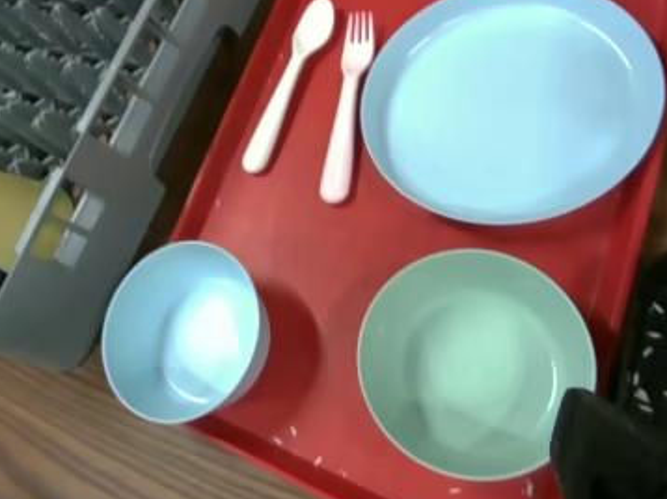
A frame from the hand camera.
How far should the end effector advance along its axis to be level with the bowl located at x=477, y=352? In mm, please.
214 millimetres ahead.
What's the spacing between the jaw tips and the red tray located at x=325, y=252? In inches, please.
About 13.1 inches.
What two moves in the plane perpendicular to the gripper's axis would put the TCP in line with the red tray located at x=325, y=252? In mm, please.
It's 42 millimetres right and 142 millimetres down in the gripper's frame.
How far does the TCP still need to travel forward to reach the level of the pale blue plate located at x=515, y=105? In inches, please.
Estimated 12.7 inches.
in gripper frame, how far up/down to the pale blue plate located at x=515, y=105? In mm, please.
It's 43 millimetres down in the gripper's frame.
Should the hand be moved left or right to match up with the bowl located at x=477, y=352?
right
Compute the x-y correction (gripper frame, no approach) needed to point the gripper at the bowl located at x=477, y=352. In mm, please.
The in-plane displacement from the gripper axis to the bowl located at x=477, y=352 amounts to 126 millimetres right and 162 millimetres down.
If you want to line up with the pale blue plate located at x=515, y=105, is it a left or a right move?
My answer: right.
